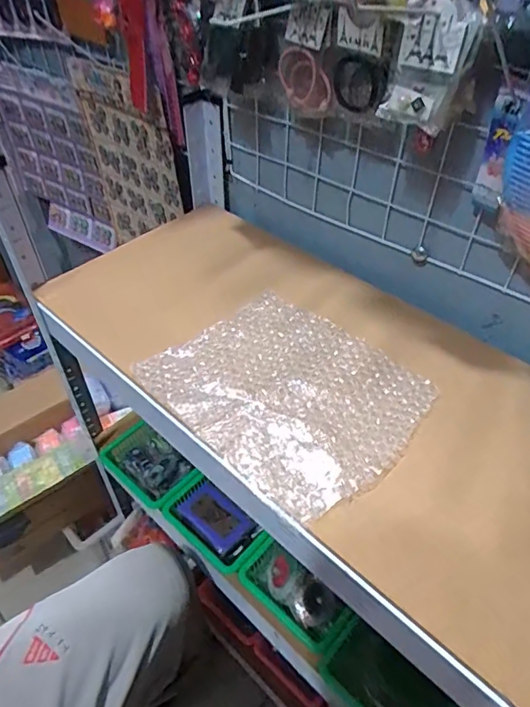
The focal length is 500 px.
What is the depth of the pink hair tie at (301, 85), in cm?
51.1
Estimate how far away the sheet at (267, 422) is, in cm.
49.6
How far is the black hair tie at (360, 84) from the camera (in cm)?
47.4
